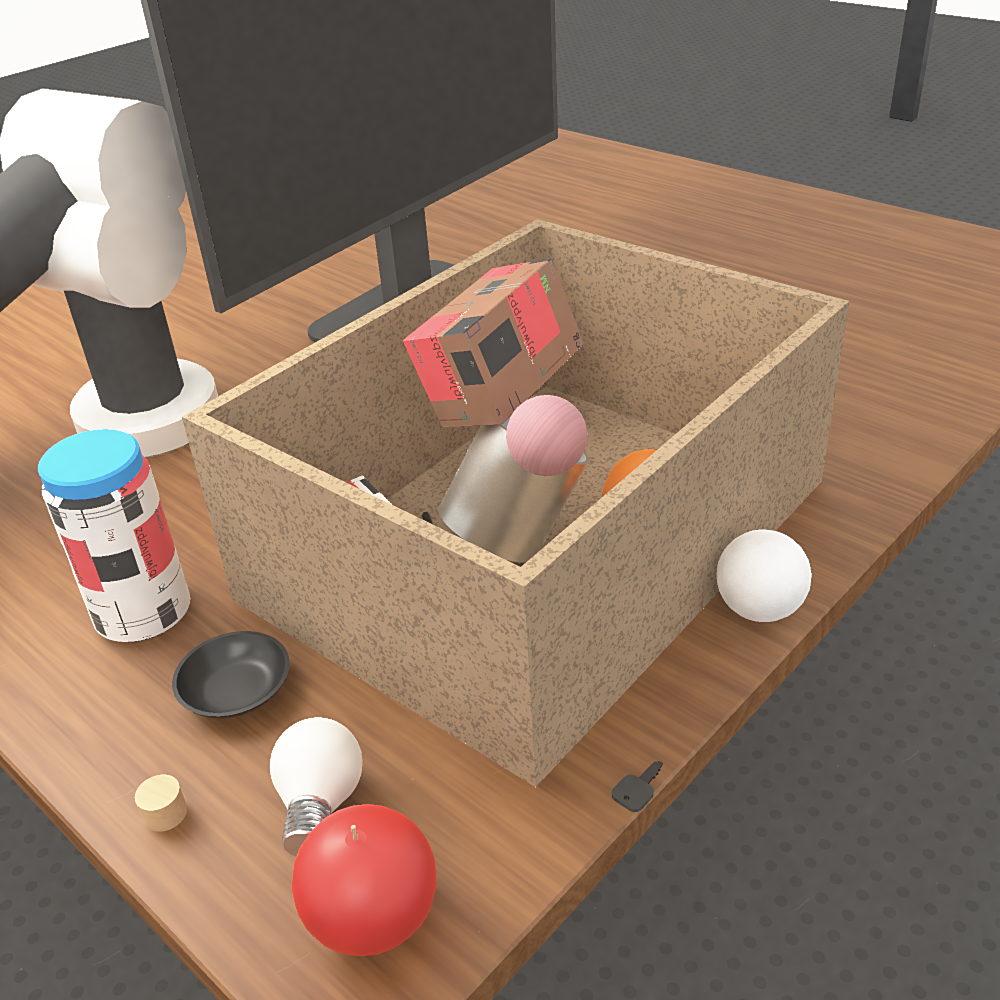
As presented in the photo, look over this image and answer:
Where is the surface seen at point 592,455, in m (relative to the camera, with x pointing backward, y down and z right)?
(-0.965, -0.040, 0.083)

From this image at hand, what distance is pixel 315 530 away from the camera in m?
0.70

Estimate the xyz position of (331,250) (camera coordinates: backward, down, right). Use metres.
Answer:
(-1.052, -0.244, -0.165)

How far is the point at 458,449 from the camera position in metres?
0.98

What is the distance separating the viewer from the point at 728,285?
86.6 centimetres

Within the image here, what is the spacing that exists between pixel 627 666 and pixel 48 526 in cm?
52.7

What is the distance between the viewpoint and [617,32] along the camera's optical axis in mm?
4661

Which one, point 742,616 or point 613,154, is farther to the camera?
point 613,154

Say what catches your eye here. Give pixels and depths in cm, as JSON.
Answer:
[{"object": "bulb", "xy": [313, 774], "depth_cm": 64.0}, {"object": "bowl", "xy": [231, 674], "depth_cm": 77.0}]

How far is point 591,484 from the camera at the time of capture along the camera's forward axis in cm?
93.0

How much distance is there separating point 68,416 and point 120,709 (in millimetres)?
429

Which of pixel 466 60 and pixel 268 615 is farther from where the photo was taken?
pixel 466 60

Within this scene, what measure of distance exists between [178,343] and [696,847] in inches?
35.45

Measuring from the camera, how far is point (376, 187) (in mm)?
1072

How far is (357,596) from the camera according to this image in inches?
27.78

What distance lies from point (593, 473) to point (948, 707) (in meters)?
0.90

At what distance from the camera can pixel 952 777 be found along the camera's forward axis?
57.66 inches

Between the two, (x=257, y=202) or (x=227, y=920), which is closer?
(x=227, y=920)
